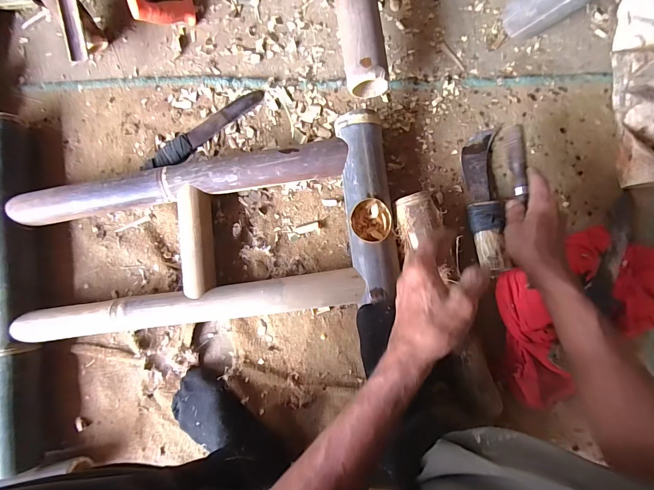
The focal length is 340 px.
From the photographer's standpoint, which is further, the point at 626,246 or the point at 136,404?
the point at 136,404

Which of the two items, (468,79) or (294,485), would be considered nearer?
(294,485)

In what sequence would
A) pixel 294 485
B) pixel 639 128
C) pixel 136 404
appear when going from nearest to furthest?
pixel 294 485 < pixel 639 128 < pixel 136 404

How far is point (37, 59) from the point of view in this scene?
664mm

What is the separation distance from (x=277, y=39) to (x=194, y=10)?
0.530 feet

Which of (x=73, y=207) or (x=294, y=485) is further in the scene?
(x=73, y=207)

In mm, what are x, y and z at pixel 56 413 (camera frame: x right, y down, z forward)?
(-495, 308, 611)

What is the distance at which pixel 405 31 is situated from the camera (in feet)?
2.014

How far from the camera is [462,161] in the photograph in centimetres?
59.1

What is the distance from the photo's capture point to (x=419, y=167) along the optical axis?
60.0 centimetres

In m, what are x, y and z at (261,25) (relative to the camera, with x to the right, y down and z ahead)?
(-0.123, -0.405, 0.635)

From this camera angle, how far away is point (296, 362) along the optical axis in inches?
23.60

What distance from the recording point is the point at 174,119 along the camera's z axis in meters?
0.631

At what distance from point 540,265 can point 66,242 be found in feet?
2.549

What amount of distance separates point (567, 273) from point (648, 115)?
1.005 ft

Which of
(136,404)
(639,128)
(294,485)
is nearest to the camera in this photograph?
(294,485)

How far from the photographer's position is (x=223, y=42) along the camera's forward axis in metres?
0.636

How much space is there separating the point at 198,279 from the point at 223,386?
0.603ft

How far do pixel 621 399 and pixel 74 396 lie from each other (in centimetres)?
83.9

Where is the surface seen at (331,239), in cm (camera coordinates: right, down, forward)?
(0.7, -0.9, 60.8)

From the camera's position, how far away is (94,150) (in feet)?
2.107

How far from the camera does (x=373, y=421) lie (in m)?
0.302

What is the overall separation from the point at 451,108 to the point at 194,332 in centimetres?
59.4
